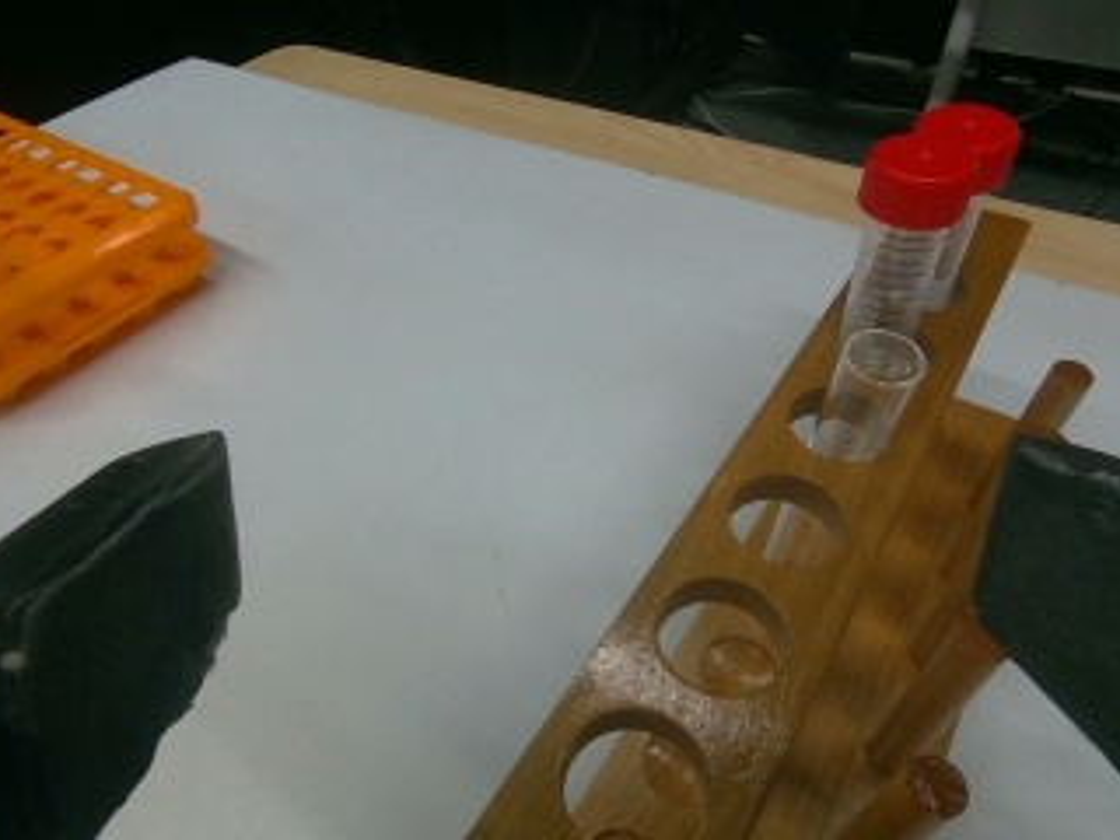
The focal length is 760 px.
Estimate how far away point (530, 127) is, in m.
0.51
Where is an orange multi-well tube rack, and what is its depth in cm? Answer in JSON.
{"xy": [57, 236], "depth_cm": 31.9}
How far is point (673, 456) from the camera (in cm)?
27.2
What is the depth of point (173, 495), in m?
0.07
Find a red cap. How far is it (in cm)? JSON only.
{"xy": [918, 183], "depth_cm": 14.6}
